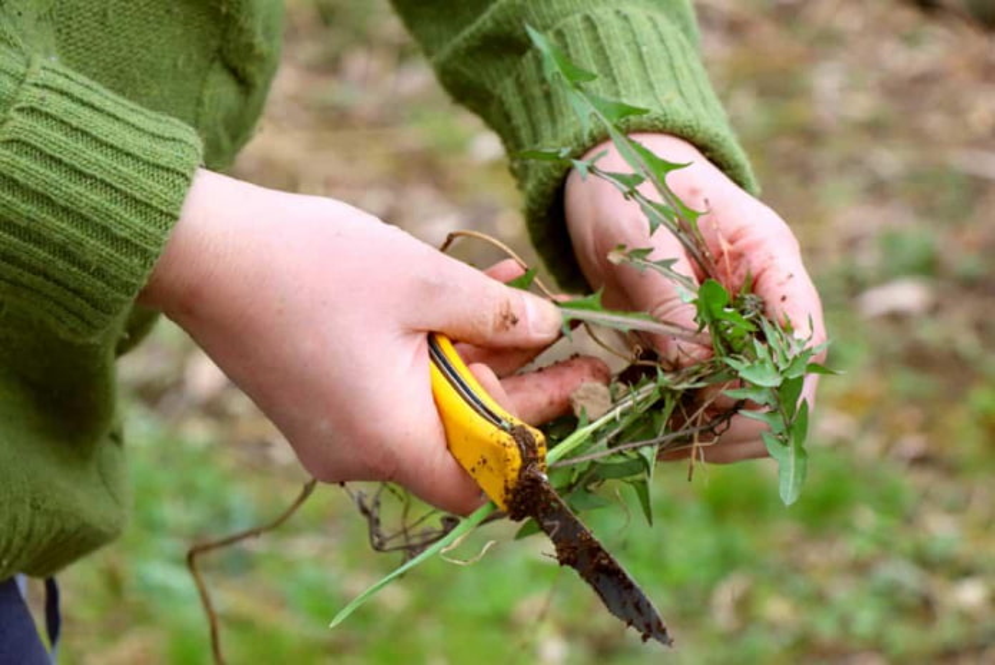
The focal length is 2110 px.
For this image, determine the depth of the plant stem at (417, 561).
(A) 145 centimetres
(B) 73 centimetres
B

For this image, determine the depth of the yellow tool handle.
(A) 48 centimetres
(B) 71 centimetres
B

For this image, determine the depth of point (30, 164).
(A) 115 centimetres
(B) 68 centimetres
B

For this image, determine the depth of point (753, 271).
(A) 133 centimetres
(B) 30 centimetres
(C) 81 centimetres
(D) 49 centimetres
C

